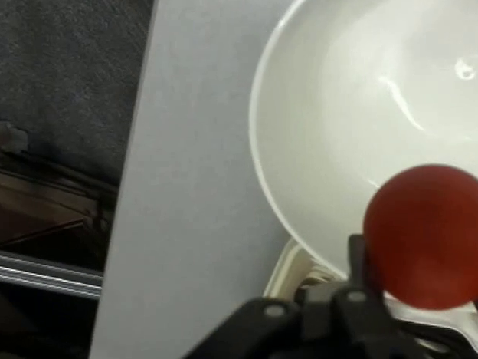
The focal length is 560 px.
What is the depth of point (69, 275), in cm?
109.5
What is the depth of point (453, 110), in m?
0.27
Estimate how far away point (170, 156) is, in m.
0.33
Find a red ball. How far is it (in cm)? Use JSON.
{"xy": [433, 219], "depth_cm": 14.6}
